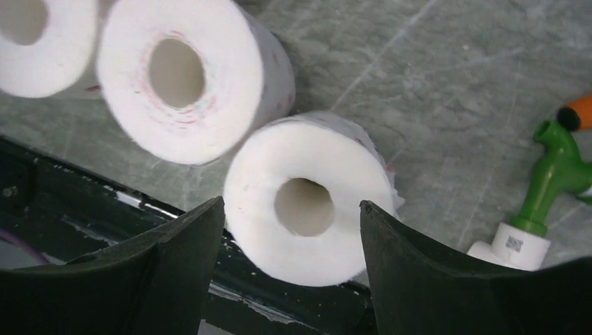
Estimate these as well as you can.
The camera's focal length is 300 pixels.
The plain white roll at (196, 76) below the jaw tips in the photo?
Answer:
No.
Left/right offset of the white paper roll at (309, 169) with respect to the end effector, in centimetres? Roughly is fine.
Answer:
1 cm to the right, approximately.
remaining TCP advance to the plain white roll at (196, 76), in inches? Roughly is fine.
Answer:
3 in ahead.
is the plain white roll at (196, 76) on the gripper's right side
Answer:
No
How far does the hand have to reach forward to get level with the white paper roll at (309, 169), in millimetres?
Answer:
Around 36 mm forward.
